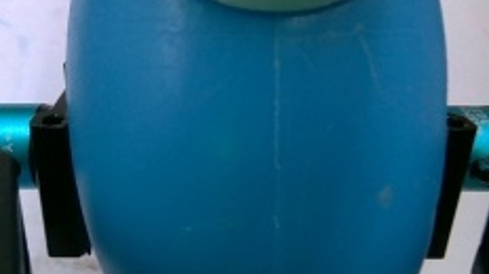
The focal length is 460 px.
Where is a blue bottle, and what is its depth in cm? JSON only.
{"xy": [256, 119], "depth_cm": 6.5}
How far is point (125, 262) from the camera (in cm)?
7.3
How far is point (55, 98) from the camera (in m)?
0.27
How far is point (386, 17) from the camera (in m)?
0.07
